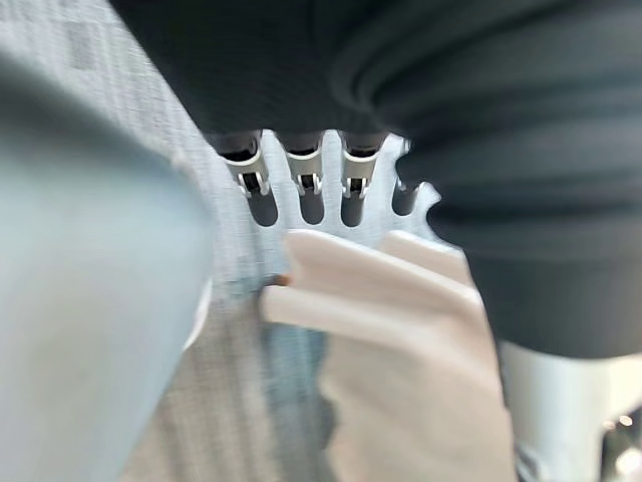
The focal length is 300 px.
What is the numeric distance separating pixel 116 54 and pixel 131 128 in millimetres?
111

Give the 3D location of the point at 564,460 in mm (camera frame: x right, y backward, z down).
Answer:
(59, -76, 53)

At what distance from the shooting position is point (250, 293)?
0.603 metres

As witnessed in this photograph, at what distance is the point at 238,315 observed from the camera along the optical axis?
0.598 meters

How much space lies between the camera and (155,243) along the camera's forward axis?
150 mm

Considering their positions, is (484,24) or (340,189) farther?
(340,189)

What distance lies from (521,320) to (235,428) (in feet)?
2.253

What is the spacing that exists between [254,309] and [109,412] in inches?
18.55

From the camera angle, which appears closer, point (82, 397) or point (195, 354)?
point (82, 397)

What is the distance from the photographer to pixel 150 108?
50.7cm

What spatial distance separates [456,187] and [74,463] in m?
0.188

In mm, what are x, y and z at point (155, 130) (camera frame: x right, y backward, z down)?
(-292, -514, -202)

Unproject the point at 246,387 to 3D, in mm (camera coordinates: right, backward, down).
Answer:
(-169, -617, 277)

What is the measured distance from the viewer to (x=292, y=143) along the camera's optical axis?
116 mm

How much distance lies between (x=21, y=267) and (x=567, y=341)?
174 millimetres

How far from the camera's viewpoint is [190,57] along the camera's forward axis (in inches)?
2.59

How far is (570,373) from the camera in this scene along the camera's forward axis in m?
0.067

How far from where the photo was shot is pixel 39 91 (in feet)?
0.410

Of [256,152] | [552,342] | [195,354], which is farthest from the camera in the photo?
[195,354]

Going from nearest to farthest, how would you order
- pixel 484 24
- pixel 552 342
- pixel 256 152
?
pixel 484 24, pixel 552 342, pixel 256 152

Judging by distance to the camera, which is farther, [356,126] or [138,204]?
[138,204]

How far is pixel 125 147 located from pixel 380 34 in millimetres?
147

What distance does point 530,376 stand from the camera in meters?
0.073
